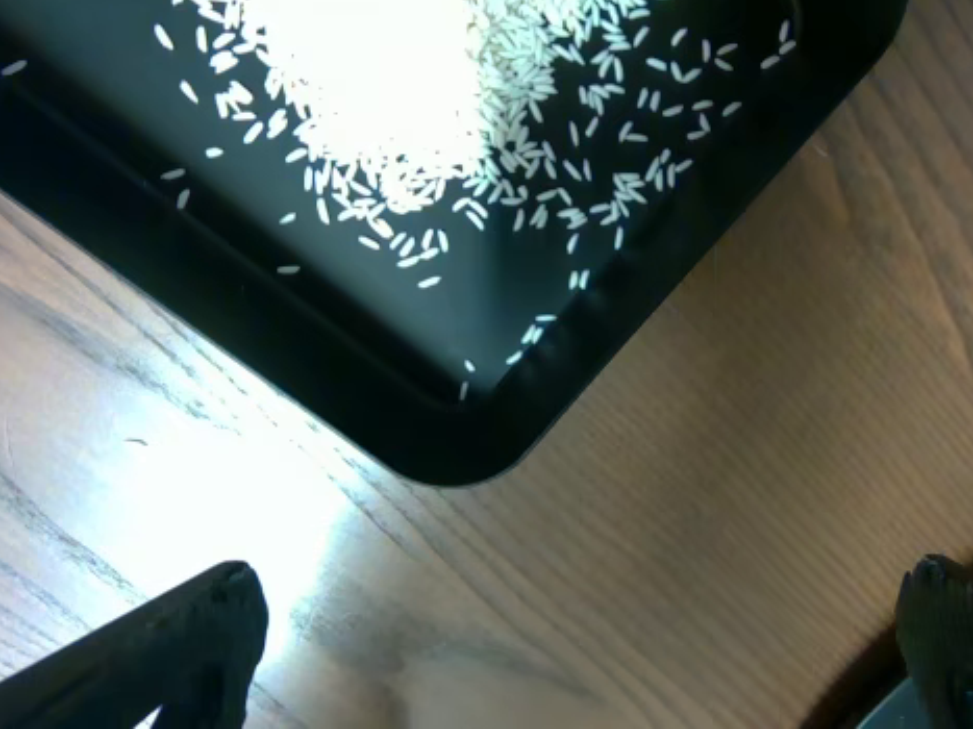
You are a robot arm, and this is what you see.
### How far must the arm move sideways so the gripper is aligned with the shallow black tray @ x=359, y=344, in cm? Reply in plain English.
It's 7 centimetres to the left.

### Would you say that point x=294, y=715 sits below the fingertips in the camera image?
Yes.

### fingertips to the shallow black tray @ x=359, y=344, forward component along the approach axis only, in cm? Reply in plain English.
11 centimetres more.

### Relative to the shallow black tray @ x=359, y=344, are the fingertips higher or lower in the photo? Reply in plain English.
The fingertips are lower in the photo.

